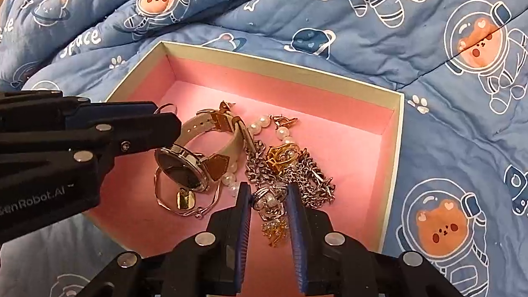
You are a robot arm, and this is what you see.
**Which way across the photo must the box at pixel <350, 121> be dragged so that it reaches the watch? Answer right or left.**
left

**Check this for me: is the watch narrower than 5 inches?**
yes

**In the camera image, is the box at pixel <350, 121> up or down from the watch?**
up

